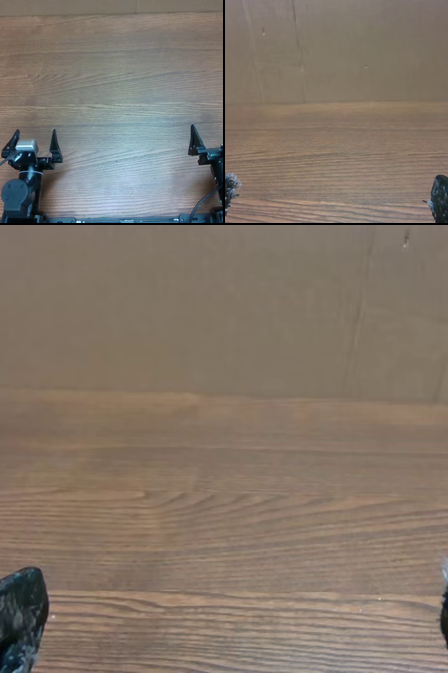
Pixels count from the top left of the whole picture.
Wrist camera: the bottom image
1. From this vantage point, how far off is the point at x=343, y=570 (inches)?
12.5 in.
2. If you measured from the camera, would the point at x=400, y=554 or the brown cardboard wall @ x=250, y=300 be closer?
The point at x=400, y=554.
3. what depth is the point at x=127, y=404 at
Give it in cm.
58.9 cm.
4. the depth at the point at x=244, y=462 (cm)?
45.7 cm.
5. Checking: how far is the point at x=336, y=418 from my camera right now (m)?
0.554 m.
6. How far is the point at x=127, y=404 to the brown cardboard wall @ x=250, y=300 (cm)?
22.7 cm.
